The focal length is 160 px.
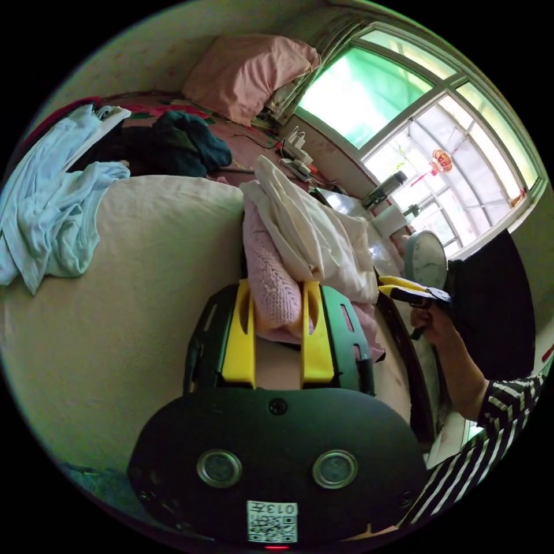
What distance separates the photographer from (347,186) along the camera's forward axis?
2.934ft

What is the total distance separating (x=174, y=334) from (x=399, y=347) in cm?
55.8

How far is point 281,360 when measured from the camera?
191 millimetres

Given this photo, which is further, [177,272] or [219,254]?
[219,254]

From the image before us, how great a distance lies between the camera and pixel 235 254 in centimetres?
22.1

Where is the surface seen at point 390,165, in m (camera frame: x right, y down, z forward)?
(0.815, -0.839, 0.827)

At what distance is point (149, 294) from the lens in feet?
0.452

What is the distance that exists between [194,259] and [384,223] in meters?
0.809

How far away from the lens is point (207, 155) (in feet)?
0.976

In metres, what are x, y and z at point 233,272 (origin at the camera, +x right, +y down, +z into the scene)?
(-0.059, -0.012, 0.208)

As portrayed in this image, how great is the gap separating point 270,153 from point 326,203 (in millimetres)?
518

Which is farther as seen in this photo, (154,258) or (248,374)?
(154,258)

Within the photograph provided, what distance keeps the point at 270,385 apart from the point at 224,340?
0.134 meters

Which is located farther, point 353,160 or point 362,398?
point 353,160

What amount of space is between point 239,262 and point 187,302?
89 millimetres

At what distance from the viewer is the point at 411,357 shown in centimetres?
37.2

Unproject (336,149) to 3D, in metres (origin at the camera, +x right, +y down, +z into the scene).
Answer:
(0.392, -0.896, 0.840)

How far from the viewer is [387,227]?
25.45 inches

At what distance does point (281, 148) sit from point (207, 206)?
771mm

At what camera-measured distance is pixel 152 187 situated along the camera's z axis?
183 mm

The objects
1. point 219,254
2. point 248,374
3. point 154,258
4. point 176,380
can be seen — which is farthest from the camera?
point 219,254

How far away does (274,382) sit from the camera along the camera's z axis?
6.79 inches

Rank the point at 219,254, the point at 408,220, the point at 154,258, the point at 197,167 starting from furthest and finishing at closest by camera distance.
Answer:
the point at 408,220, the point at 197,167, the point at 219,254, the point at 154,258
